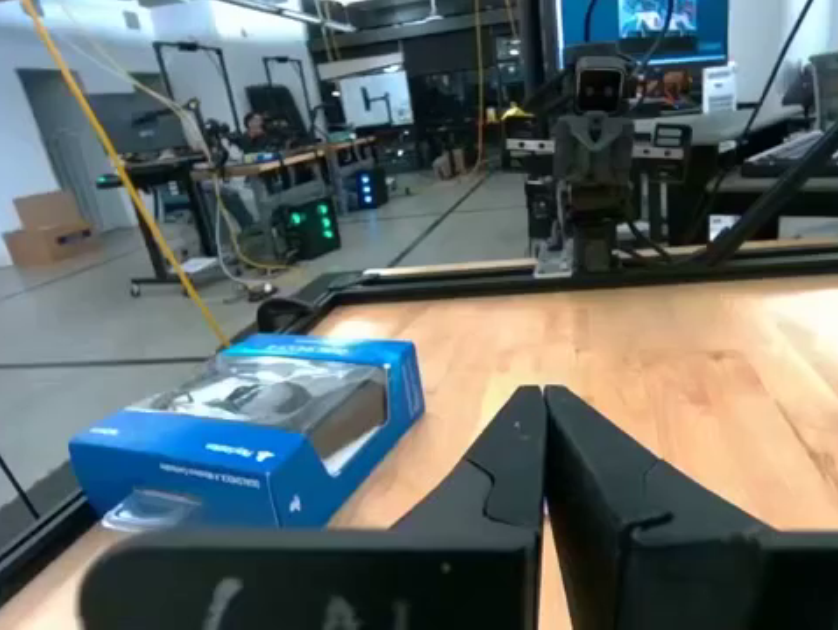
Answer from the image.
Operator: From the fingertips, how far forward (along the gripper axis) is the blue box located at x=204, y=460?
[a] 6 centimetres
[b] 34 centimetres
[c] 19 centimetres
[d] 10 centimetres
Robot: c
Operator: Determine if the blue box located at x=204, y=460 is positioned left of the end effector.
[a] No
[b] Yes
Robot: b
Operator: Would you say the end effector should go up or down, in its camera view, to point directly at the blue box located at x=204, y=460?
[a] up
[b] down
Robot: b
